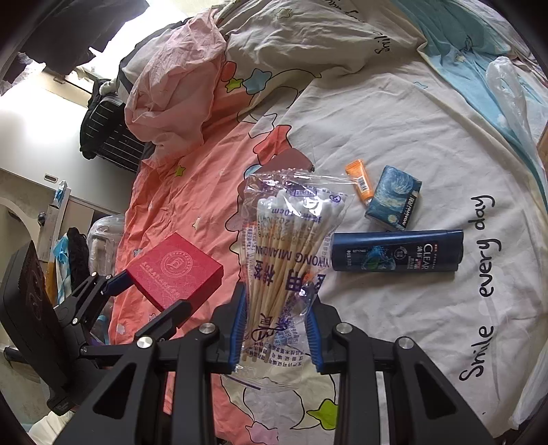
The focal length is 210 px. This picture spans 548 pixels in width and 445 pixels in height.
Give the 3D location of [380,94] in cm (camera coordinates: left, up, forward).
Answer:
(-16.4, 21.7, 24.2)

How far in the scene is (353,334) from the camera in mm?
72

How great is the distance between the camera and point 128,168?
82.3 centimetres

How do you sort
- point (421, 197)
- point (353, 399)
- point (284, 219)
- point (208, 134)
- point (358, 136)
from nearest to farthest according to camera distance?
1. point (353, 399)
2. point (284, 219)
3. point (421, 197)
4. point (358, 136)
5. point (208, 134)

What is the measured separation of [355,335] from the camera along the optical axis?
71mm

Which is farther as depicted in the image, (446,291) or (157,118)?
(157,118)

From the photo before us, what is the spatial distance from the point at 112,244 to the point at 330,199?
68.6 centimetres

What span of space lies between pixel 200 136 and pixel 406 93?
0.41m

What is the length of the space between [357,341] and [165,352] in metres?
0.07

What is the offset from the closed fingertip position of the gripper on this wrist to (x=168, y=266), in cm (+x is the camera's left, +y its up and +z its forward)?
(9.8, 0.7, 4.5)

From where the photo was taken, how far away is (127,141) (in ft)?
2.29

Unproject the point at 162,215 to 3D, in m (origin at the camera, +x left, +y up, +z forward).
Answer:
(0.275, 0.046, 0.463)

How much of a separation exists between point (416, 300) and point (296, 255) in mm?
162

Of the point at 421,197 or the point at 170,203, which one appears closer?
the point at 421,197

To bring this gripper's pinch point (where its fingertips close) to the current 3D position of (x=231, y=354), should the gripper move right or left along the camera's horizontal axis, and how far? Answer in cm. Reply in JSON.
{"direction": "left", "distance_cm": 1.7}

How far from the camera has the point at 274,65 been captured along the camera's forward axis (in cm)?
29.2

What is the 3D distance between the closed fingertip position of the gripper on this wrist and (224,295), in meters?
0.19

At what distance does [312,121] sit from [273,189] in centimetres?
24.5

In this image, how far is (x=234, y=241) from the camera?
31.1cm

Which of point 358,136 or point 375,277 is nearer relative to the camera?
point 375,277

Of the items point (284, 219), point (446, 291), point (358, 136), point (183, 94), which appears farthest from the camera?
point (183, 94)

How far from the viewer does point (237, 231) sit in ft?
1.03

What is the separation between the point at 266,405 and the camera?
0.22 meters

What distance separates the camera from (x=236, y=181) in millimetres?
344

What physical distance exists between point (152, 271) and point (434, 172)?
31.7 cm

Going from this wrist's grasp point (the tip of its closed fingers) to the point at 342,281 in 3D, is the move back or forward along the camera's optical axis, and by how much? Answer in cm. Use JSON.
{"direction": "forward", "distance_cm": 8.7}

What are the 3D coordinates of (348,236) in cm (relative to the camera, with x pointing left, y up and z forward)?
(-7.1, -0.2, 19.2)
